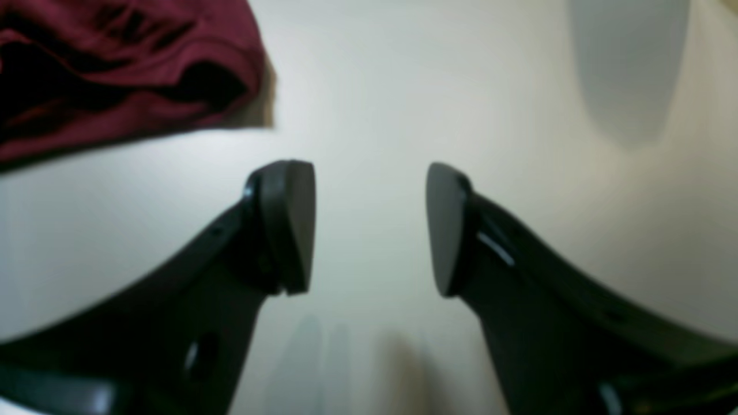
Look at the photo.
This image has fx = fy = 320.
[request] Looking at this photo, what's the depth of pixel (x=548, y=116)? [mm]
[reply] It's roughly 230 millimeters from the lens.
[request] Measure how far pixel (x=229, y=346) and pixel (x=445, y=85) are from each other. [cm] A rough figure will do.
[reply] About 21 centimeters, straight-line.
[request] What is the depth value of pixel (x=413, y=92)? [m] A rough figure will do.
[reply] Approximately 0.22 meters.
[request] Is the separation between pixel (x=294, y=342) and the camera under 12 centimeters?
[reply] No
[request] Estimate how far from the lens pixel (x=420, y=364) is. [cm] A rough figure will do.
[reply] It's 18 centimeters away.
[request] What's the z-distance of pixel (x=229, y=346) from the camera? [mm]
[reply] The depth is 75 millimeters.
